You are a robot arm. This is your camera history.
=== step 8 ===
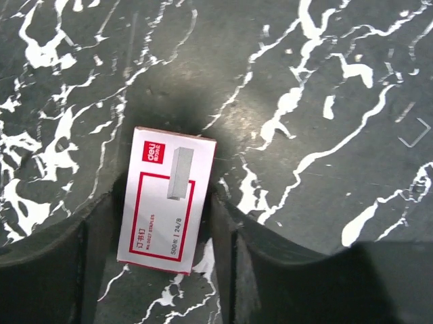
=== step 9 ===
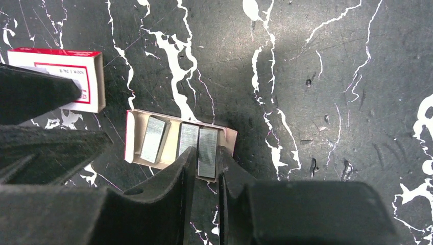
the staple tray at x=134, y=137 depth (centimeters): 16
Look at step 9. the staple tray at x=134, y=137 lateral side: left
